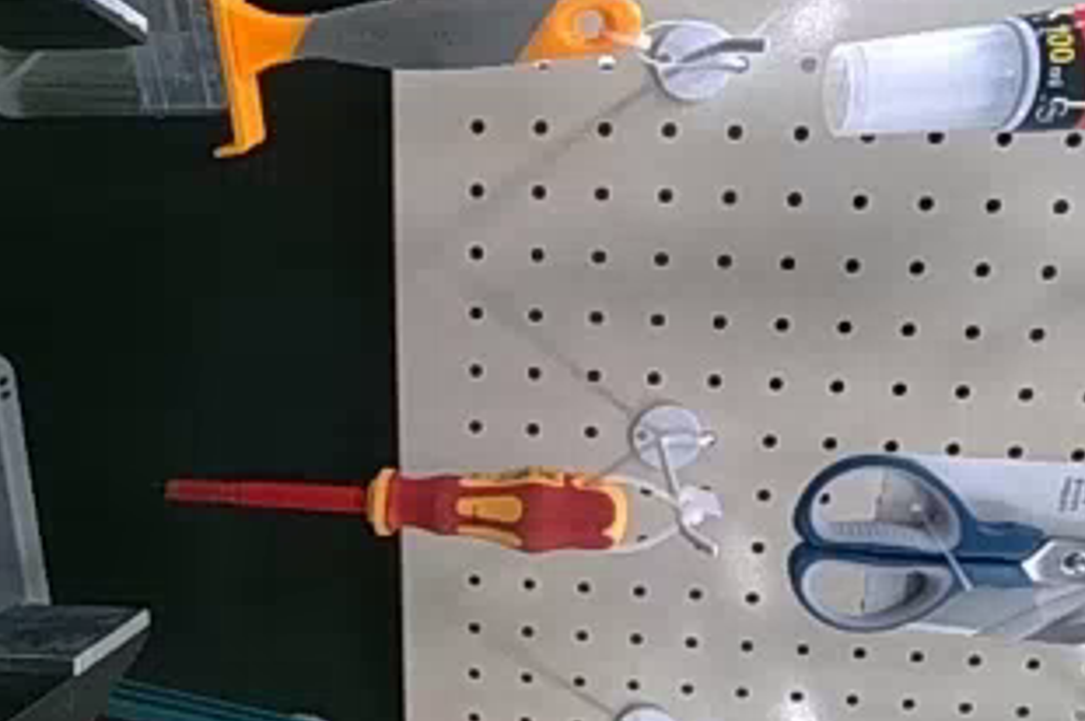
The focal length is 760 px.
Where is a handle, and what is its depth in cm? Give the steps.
Pixel: (537, 509)
Endpoints: (369, 511), (624, 511)
Size in pixels = 624 − 369 = 255 px
Actual size ≈ 9.8 cm
Depth = focal length × actual size ÷ size in pixels = 760 × 9.8 ÷ 255 = 29.2 cm
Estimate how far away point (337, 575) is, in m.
0.431
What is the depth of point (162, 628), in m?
0.448
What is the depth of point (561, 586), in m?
0.402
